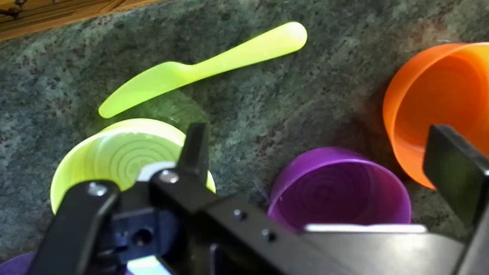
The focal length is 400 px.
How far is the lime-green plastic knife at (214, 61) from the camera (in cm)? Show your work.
True size ≈ 16.8 cm
Opposite edges: (103, 101), (305, 29)
Size in the image = √((305 - 103)² + (101 - 29)²) = 214 px
Distance = focal length × true size / size in the image = 400 × 16.8 / 214 = 31.4 cm
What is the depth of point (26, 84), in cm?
31.1
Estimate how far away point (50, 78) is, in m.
0.312
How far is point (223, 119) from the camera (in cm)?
33.5
